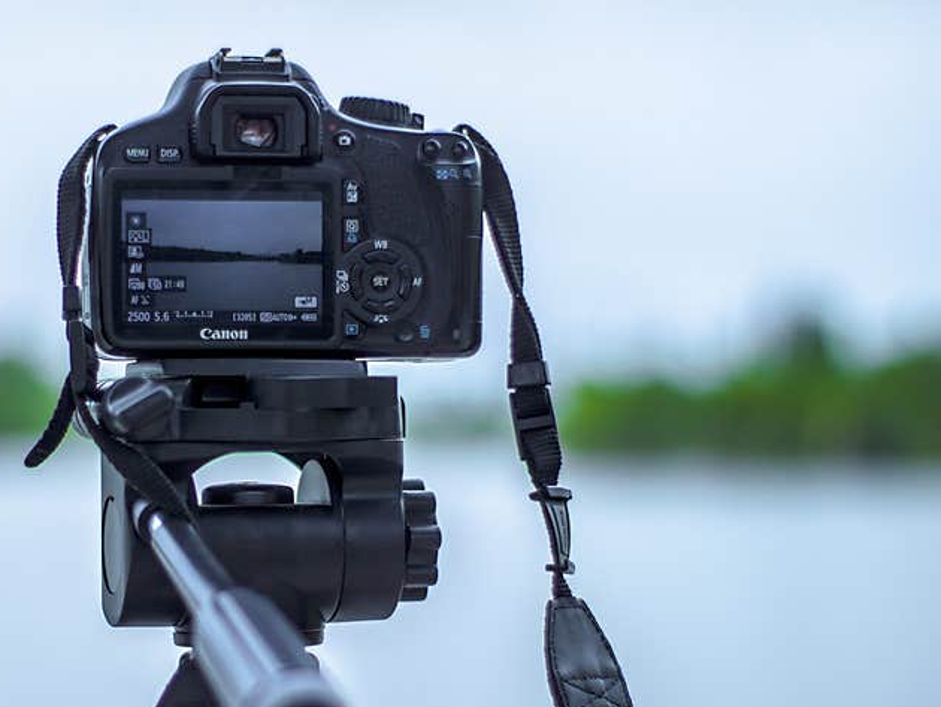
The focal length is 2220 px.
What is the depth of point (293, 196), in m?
0.722
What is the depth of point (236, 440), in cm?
71.7
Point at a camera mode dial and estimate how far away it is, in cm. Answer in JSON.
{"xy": [381, 112], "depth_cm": 74.3}
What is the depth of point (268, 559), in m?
0.716
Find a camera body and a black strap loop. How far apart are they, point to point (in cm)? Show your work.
Camera body: pixel (283, 226), depth ≈ 72.1 cm
Black strap loop: pixel (571, 616), depth ≈ 76.2 cm
Offset across the image ≈ 16.2 cm
Depth offset = 76.2 − 72.1 = 4.1 cm
Total distance = √(offset across the image² + depth offset²) = √(16.2² + 4.1²) = 16.7 cm
